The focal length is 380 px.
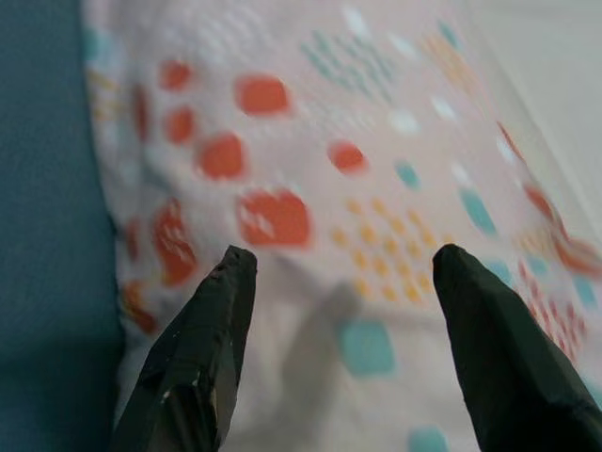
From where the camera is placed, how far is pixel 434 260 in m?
0.111

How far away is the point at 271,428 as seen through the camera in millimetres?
146

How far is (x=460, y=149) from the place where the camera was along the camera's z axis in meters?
0.227

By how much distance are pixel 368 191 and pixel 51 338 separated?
0.175 meters

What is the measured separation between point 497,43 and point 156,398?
54.1 centimetres

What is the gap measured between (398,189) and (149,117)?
0.470 ft

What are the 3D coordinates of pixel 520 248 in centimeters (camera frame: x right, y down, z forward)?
(11.5, 1.3, 20.4)

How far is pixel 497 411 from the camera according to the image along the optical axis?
0.073 m

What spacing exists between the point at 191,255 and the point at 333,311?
7.0cm

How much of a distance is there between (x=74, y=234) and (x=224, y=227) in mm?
116

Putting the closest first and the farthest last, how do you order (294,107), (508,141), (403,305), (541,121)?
(403,305), (294,107), (508,141), (541,121)

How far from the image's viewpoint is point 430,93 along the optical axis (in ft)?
0.796

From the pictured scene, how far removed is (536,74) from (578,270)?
321 mm

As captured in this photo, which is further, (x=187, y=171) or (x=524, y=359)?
(x=187, y=171)

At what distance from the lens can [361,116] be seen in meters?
0.209

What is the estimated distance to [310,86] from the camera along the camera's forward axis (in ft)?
0.696

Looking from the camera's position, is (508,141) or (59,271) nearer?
(59,271)

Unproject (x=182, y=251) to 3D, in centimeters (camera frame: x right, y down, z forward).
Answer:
(-5.8, 1.3, 18.1)

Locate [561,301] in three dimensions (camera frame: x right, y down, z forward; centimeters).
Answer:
(13.0, 3.9, 19.4)

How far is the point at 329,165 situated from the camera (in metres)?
0.188

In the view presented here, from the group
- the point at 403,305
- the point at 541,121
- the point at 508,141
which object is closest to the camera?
the point at 403,305

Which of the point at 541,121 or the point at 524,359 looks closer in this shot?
the point at 524,359

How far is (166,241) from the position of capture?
189 mm
